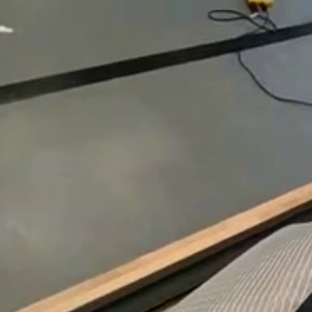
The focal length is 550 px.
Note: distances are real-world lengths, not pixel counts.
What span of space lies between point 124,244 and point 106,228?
59 mm

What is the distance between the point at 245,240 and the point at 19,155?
1.129m

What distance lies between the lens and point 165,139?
1.543m

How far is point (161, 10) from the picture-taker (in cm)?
195.6

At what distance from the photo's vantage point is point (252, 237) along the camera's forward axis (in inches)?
15.87

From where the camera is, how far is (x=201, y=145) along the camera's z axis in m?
1.548

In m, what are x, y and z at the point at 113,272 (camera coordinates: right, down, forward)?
(-0.027, 0.078, 0.377)

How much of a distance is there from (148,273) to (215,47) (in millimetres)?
1568

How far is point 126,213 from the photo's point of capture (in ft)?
4.483

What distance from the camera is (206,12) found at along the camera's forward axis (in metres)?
1.991

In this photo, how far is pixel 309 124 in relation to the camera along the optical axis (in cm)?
165.8

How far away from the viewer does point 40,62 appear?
169.8 centimetres

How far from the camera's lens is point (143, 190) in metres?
1.419

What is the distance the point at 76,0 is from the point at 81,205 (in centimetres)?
83.0

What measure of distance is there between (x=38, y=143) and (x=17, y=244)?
0.989 feet

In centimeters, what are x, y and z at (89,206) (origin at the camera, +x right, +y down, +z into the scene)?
(-14.8, 12.4, 137.0)

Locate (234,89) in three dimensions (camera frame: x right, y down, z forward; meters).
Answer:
(0.246, -0.209, 1.726)

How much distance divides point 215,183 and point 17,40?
730 millimetres
